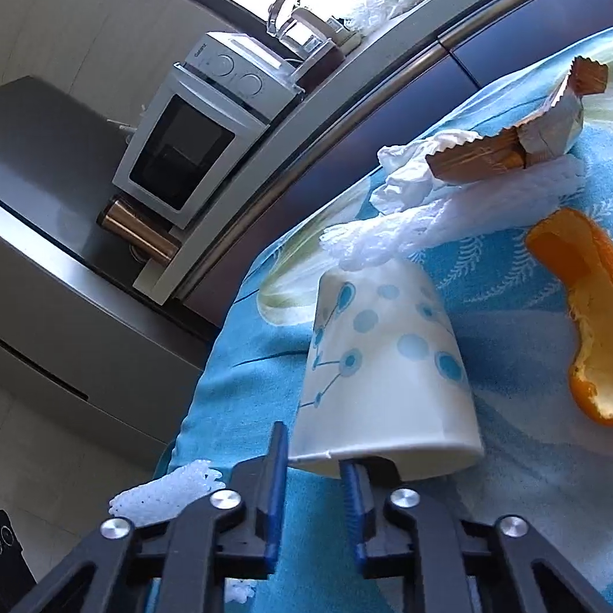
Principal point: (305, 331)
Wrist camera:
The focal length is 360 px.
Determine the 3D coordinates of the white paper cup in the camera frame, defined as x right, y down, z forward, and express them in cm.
(2.2, 1.1, 10.2)
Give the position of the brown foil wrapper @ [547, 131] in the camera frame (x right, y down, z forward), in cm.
(7.3, -6.5, 7.6)
